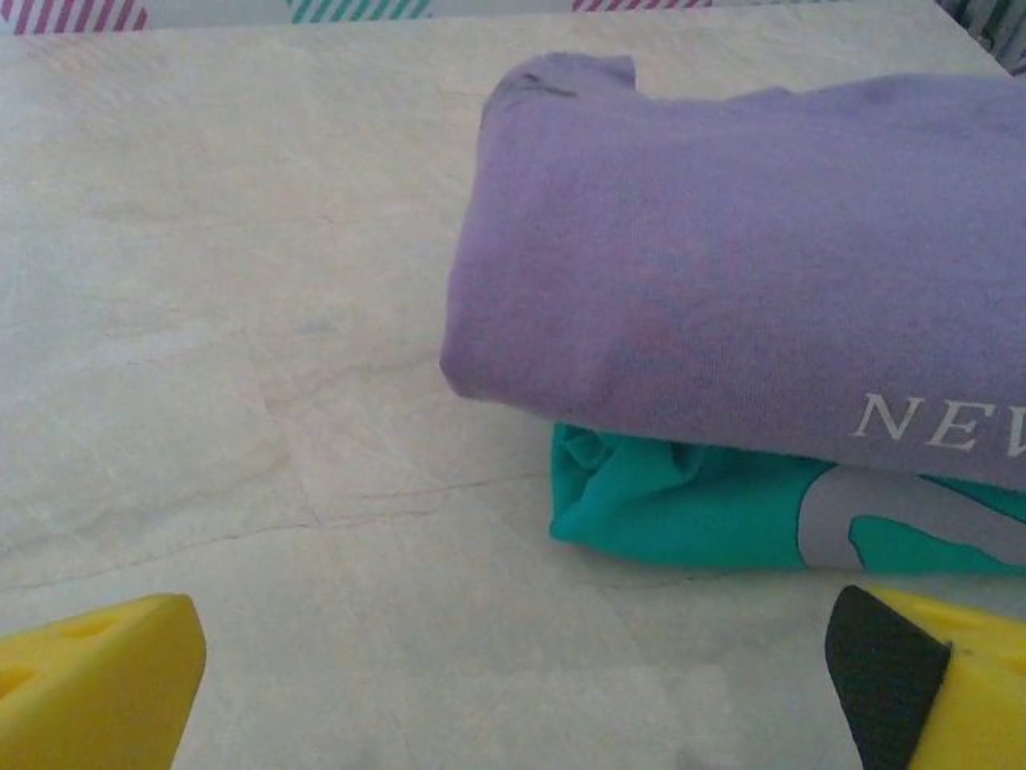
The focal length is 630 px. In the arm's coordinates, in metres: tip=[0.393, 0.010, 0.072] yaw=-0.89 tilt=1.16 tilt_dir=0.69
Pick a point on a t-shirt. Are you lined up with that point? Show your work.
T-shirt: pixel (738, 273)
Spot straight below the gripper: (521, 721)
Offset right in the image ≈ 0.040 m
Offset up in the image ≈ 0.055 m
Image right, in the arm's axes = (cos(yaw), sin(yaw)) = (cos(-0.89), sin(-0.89)) = (0.629, -0.777)
Image up, in the arm's axes = (-sin(yaw), cos(yaw)) = (0.777, 0.629)
Move = offset right · image right + offset up · image up = 0.040 · (0.629, -0.777) + 0.055 · (0.777, 0.629) = (0.068, 0.004) m
Target = tip + move = (0.393, 0.010) + (0.068, 0.004) = (0.461, 0.014) m
Length of the move = √(0.068² + 0.004²) = 0.068 m
Lined up (within 0.02 m)? 0.068 ≥ 0.02, so no
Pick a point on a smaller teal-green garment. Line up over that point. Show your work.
Smaller teal-green garment: pixel (682, 506)
Spot straight below the gripper: (521, 721)
Offset right in the image ≈ 0.037 m
Offset up in the image ≈ 0.037 m
Image right, in the arm's axes = (cos(yaw), sin(yaw)) = (cos(-0.89), sin(-0.89)) = (0.629, -0.777)
Image up, in the arm's axes = (-sin(yaw), cos(yaw)) = (0.777, 0.629)
Move = offset right · image right + offset up · image up = 0.037 · (0.629, -0.777) + 0.037 · (0.777, 0.629) = (0.052, -0.005) m
Target = tip + move = (0.393, 0.010) + (0.052, -0.005) = (0.445, 0.005) m
Length of the move = √(0.052² + (-0.005)²) = 0.052 m
Lined up to begin with (within 0.02 m)? 0.052 ≥ 0.02, so no
